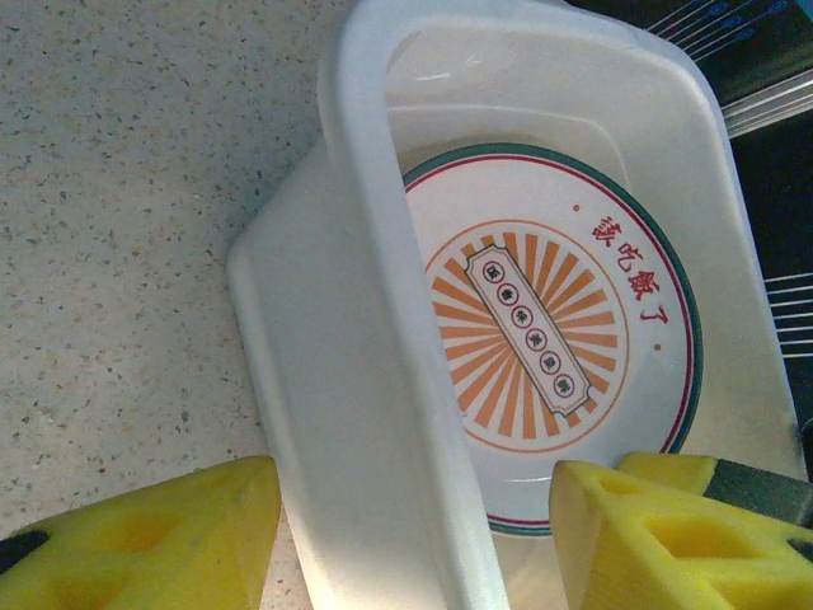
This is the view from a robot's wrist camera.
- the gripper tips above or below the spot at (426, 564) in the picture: above
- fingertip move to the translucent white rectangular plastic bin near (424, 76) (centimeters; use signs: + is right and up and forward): [0, 7, 12]
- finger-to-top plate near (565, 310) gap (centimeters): 17
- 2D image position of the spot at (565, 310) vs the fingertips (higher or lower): higher
